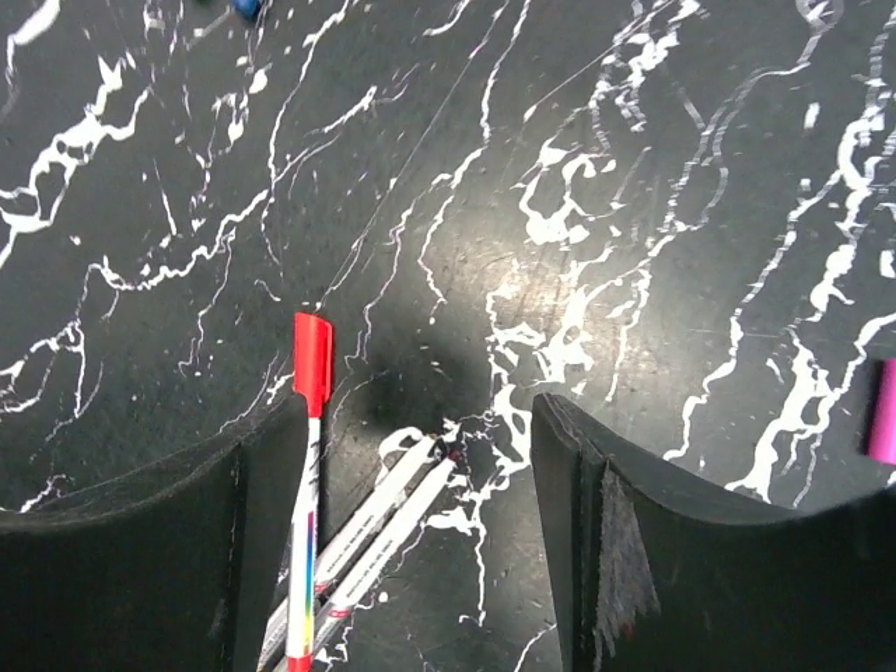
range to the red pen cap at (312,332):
21.8 cm
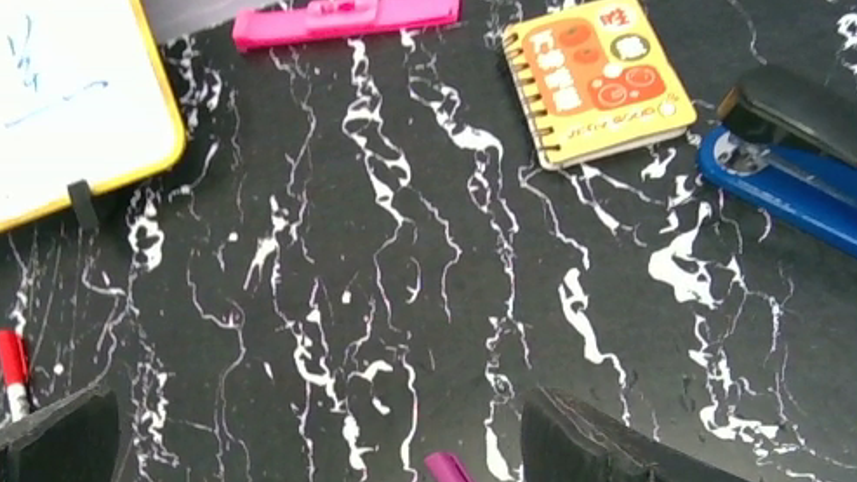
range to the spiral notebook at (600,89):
37.9 cm
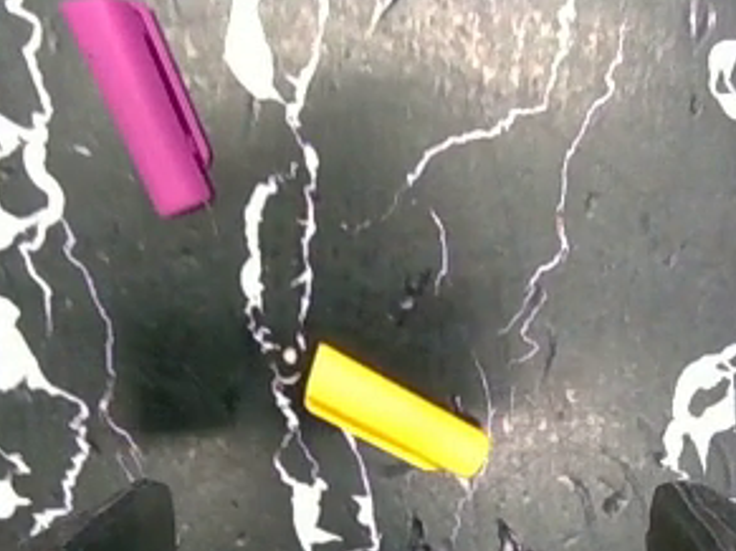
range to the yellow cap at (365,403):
20.6 cm
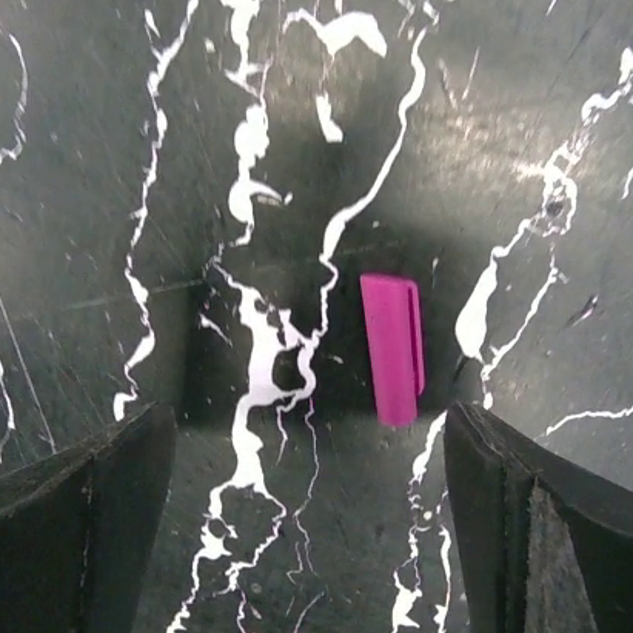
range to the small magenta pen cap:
15.5 cm
